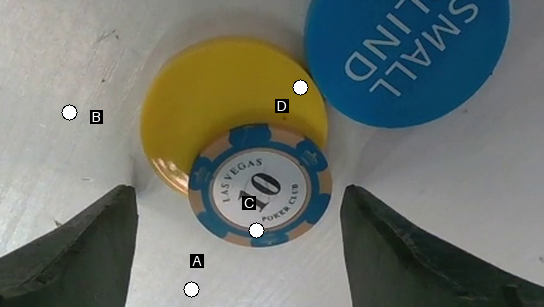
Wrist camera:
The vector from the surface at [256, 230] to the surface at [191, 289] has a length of 4.0 cm.
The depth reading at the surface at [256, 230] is 15.1 cm.
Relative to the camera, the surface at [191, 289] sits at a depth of 17.5 cm.
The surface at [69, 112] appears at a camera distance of 13.8 cm.
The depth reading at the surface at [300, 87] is 13.4 cm.
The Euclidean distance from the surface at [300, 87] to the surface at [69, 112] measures 6.2 cm.
